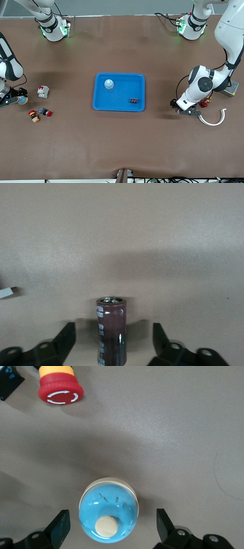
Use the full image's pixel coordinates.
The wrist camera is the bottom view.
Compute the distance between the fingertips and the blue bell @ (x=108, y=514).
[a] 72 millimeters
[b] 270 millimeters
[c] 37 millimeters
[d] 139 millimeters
c
